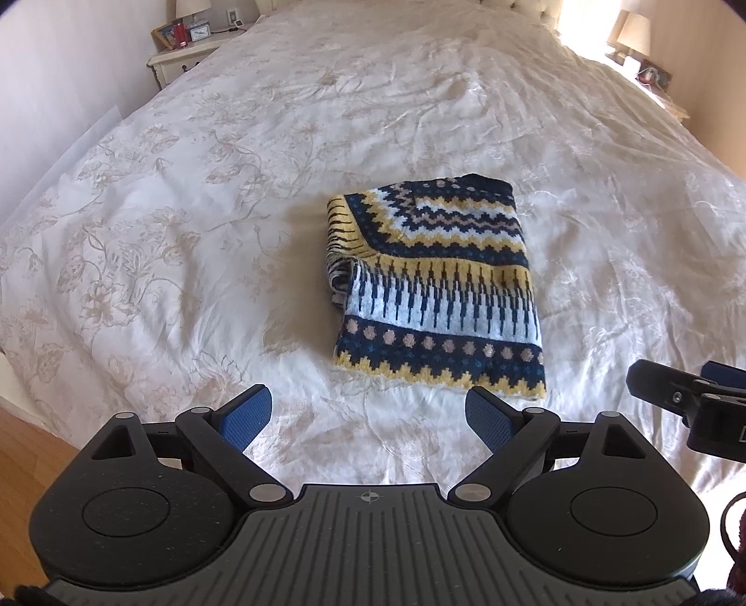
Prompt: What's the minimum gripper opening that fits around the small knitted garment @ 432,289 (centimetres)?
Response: 19.6 centimetres

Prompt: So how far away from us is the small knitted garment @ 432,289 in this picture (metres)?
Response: 0.305 metres

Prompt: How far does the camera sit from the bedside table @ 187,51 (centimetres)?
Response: 117.4 centimetres

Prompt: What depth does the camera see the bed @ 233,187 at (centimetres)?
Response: 44.5 centimetres

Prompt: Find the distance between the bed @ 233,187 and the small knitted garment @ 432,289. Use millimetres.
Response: 325 millimetres

